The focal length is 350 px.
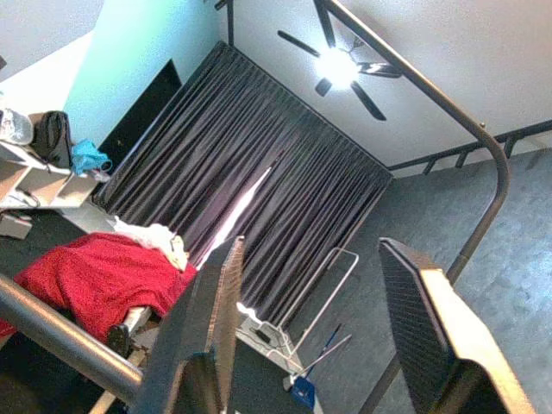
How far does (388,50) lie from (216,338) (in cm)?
83.1

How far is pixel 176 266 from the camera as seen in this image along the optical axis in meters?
1.344

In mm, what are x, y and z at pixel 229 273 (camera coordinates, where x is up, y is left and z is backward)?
(-19, 12, -91)

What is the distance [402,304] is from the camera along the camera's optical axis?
92mm

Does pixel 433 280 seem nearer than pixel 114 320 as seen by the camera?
Yes

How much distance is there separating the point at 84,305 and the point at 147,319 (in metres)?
0.165

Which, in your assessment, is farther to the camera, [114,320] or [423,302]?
[114,320]

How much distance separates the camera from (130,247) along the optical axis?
123.2cm

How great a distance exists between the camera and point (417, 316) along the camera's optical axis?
0.082 metres

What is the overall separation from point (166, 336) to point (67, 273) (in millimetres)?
1045

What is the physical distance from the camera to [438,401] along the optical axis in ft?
0.238

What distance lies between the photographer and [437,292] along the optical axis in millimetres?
81

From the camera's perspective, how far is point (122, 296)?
952 millimetres

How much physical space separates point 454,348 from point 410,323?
1.7cm

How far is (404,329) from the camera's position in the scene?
8.8cm

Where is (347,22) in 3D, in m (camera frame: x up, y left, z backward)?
(0.388, -0.152, -0.752)

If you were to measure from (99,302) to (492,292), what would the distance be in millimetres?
1678

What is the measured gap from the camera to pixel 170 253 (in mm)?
1374

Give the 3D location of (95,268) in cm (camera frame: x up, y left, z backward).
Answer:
(-19.1, 52.3, -100.2)

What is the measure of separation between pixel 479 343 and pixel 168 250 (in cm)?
139.7
